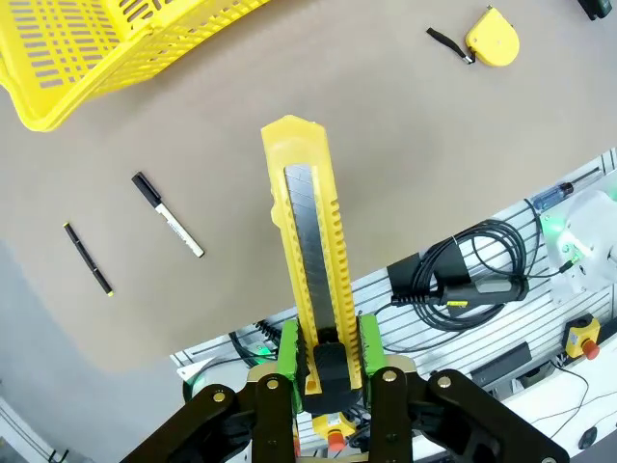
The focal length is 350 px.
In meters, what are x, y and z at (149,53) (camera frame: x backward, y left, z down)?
(-0.260, 0.140, -0.162)

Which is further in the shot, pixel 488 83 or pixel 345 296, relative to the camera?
pixel 488 83

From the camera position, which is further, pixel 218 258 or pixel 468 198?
pixel 218 258

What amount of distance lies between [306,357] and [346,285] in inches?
1.37

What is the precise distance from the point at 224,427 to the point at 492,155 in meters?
0.41

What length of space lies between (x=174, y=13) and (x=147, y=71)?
0.543ft

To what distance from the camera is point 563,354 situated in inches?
25.12

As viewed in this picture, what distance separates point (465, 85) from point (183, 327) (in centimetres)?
50.8

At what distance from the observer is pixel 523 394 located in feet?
2.08

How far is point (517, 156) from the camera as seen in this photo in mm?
374

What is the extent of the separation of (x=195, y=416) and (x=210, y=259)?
0.38m

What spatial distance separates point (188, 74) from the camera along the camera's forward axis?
37.1 cm

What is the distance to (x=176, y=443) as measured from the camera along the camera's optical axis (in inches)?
3.17

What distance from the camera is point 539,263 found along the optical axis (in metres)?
0.56

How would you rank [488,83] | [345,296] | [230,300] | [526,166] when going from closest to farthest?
[345,296], [488,83], [526,166], [230,300]

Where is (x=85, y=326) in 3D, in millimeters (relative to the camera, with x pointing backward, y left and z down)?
(-520, 395, 163)

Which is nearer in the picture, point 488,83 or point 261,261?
point 488,83

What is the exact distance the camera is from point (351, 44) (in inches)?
13.70

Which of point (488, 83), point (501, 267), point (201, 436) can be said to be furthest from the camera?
point (501, 267)

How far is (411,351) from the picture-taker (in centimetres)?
65.0

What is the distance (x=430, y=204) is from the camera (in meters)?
0.41

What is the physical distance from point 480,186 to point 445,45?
175 mm

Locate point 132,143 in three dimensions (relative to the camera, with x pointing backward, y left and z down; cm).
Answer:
(-40.4, 22.6, -11.9)
